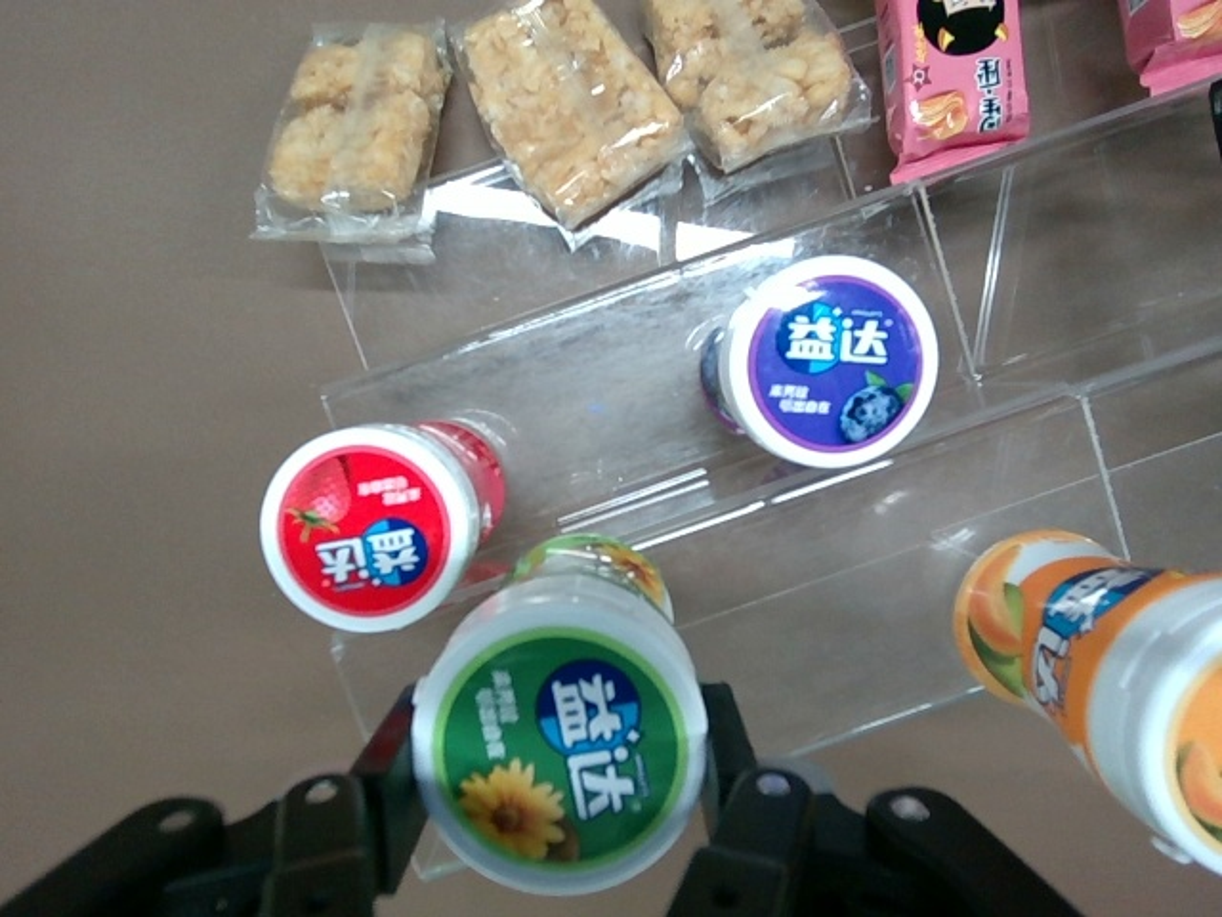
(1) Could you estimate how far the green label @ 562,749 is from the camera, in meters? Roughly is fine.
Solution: about 0.13 meters
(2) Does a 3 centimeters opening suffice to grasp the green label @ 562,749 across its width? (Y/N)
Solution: N
